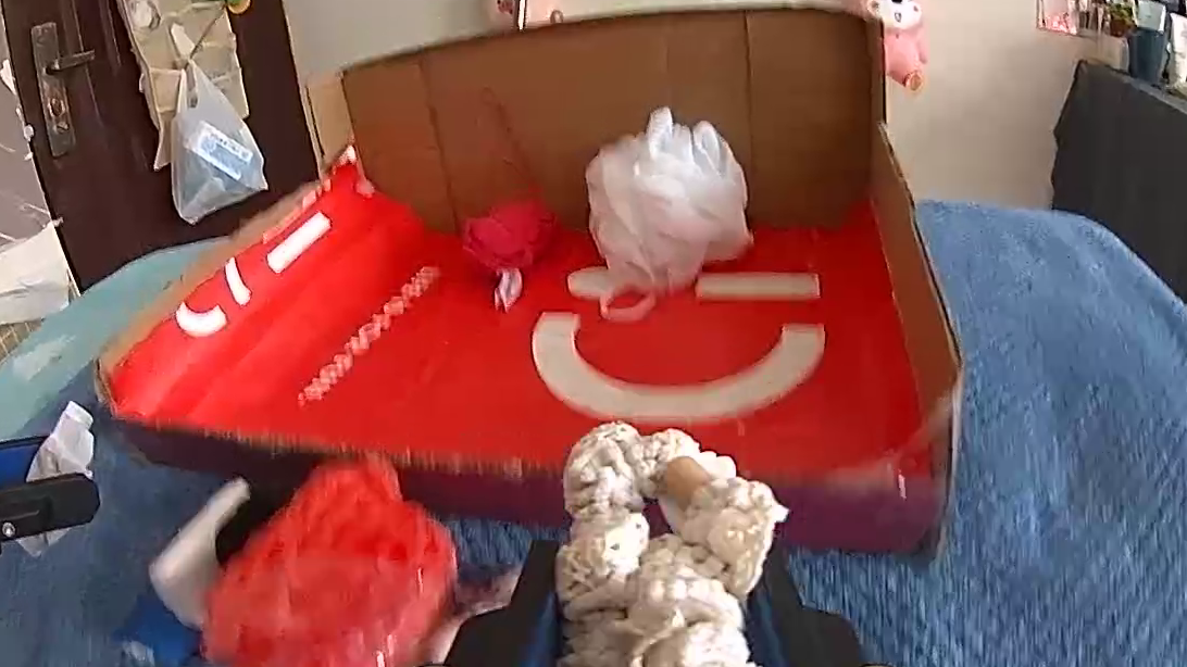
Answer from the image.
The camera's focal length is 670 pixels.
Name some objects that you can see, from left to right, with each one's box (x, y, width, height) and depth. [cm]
1. red cardboard box: [100, 9, 861, 542], 35.8 cm
2. white plastic bag: [170, 61, 96, 163], 104.0 cm
3. red crumpled ball: [461, 200, 97, 75], 36.7 cm
4. white plastic bag: [586, 108, 165, 186], 33.1 cm

